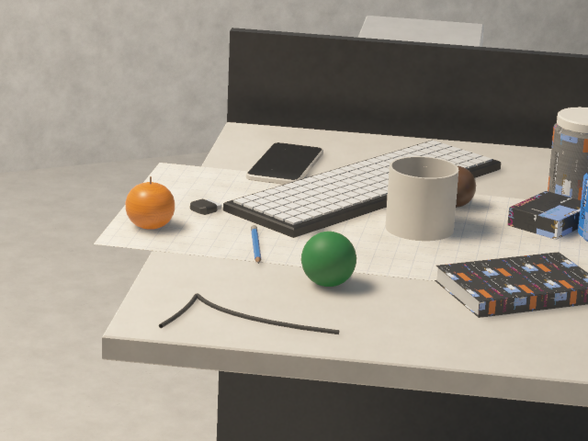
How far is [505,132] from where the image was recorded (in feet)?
9.098

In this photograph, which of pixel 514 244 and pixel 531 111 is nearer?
pixel 514 244

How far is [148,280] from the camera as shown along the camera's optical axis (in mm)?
2142

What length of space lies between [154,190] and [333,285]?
292 millimetres

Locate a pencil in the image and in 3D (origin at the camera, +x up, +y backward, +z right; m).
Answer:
[255,243], at (-0.029, -2.250, -0.048)

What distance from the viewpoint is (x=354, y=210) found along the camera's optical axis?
237.0 cm

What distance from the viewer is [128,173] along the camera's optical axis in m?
4.903

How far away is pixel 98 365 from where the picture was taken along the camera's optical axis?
147.31 inches

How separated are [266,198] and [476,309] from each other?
1.338 ft

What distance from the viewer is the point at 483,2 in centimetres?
533.0

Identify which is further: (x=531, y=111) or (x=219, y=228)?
(x=531, y=111)

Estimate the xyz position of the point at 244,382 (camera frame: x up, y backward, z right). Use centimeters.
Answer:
(-27.0, -297.9, -8.2)

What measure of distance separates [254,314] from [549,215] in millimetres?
487

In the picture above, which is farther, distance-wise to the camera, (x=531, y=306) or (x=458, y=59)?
(x=458, y=59)

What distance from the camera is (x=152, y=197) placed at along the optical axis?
7.454ft

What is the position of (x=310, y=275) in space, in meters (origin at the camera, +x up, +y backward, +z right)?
(-0.065, -2.126, 0.020)

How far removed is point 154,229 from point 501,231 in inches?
17.88

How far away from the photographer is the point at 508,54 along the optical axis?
2.731 metres
